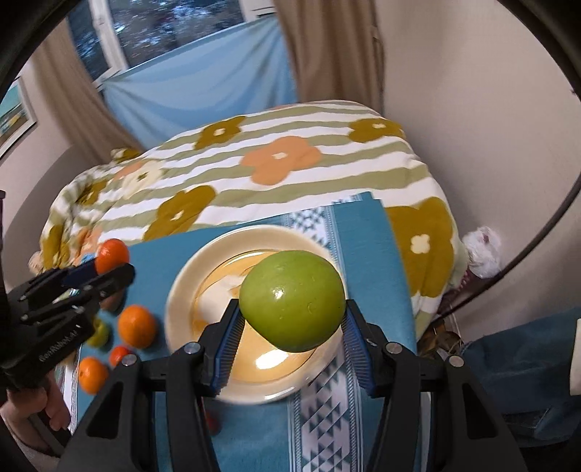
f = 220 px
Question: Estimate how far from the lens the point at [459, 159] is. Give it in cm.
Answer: The estimated depth of the point at [459, 159] from the camera is 56.9 cm.

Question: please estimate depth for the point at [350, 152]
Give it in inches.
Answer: From the viewpoint of this photo, the point at [350, 152] is 26.8 in away.

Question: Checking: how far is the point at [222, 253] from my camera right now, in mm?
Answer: The point at [222, 253] sits 276 mm from the camera.

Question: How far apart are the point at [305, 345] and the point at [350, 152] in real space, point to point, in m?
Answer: Going straight from the point at [305, 345] to the point at [350, 152] covers 0.719 m.

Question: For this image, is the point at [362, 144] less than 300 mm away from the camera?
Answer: no

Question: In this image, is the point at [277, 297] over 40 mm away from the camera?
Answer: yes

